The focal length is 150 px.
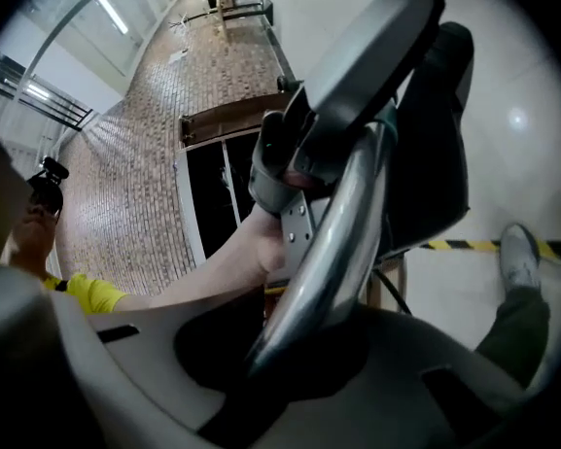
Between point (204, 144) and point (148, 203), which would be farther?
point (148, 203)

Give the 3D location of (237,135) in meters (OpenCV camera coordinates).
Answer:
(-0.219, -0.459, 0.664)

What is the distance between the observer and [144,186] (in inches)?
39.22

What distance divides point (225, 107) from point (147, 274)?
5.208 feet

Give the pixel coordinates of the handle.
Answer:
(336, 252)

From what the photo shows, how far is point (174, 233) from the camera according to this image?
1085 millimetres

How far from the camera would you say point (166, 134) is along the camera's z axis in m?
0.956

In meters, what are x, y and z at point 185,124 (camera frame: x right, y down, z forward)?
(-0.538, -0.561, 0.634)

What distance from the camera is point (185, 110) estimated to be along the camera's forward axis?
36.81 inches

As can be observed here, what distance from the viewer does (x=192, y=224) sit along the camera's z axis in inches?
27.94

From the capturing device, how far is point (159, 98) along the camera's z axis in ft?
2.869

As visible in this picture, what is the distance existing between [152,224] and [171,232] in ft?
0.722

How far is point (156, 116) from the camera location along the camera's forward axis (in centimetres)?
90.5

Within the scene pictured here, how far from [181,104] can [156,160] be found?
56.8 centimetres

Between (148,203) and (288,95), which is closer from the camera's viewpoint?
(288,95)

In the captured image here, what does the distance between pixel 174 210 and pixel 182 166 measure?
57.2cm

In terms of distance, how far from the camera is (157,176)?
1002 mm
